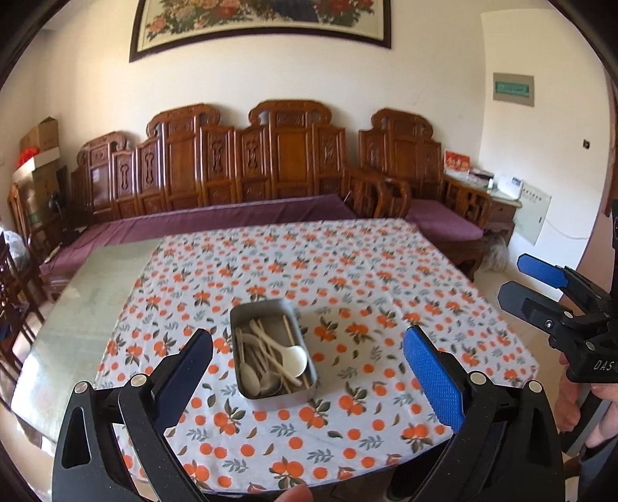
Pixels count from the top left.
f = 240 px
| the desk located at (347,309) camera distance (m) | 0.534 |
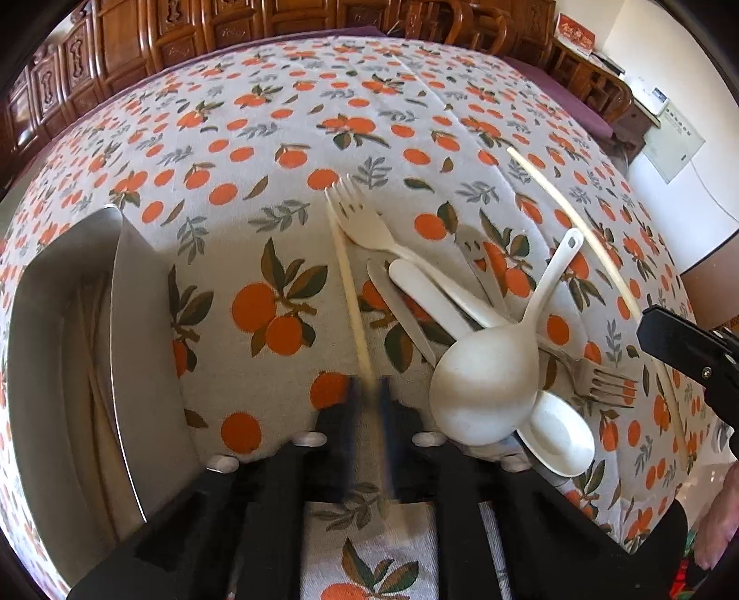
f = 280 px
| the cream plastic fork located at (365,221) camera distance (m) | 0.164 |
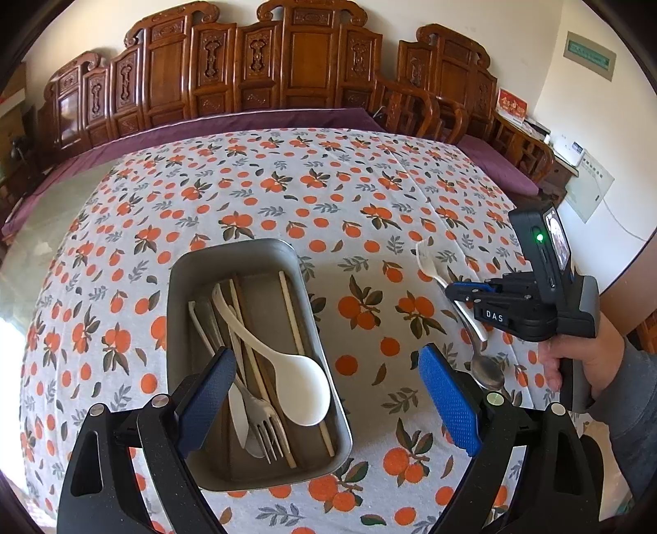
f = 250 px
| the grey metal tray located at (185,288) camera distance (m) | 0.228 |
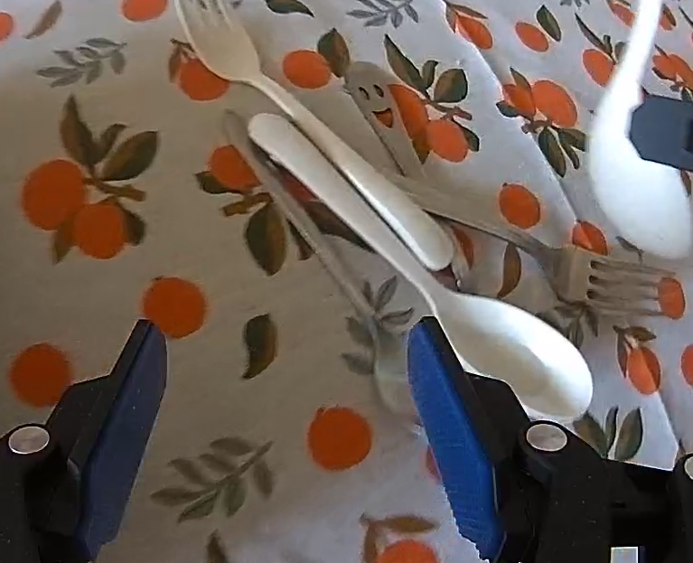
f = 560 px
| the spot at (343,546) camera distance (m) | 0.165 |
